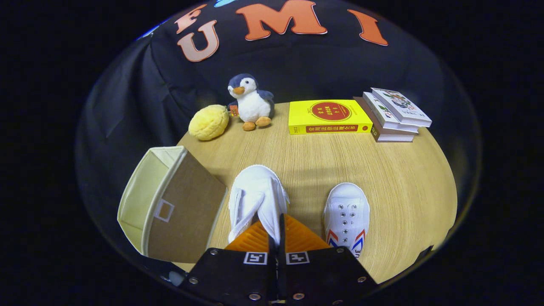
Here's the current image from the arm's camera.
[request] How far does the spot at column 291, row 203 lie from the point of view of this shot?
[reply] I'd estimate 27.6 centimeters.
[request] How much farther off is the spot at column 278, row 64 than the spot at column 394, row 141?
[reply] Depth difference is 17.3 centimeters.
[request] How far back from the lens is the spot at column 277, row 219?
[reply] Looks like 11.6 centimeters.
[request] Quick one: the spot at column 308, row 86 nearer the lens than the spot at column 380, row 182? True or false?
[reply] false
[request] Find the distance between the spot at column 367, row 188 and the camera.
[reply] Approximately 25.2 centimeters.
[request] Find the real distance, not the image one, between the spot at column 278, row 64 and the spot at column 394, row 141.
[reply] Straight line: 56.9 centimeters.
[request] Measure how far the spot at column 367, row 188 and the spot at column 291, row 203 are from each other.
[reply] Looks like 17.2 centimeters.
